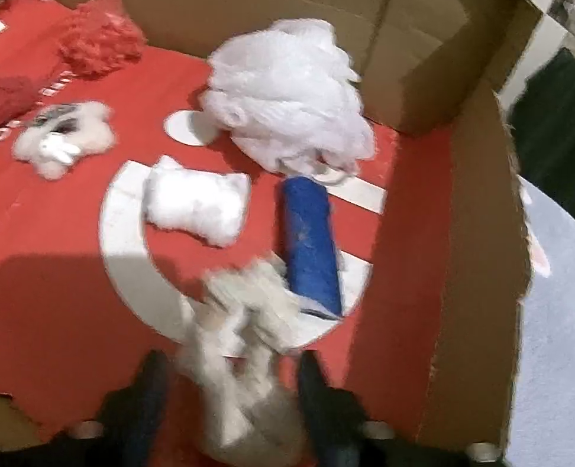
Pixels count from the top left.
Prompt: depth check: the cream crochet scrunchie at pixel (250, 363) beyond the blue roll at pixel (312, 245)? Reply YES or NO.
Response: NO.

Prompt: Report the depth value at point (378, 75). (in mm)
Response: The camera is 218 millimeters from point (378, 75).

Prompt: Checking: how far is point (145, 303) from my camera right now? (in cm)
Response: Maybe 14.1 centimeters.

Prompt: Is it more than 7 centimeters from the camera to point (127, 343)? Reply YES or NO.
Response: YES.

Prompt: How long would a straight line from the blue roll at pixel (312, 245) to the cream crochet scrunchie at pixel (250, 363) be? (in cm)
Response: About 5.9 centimeters apart.

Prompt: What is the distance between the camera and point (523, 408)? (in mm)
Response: 157 millimeters or so.

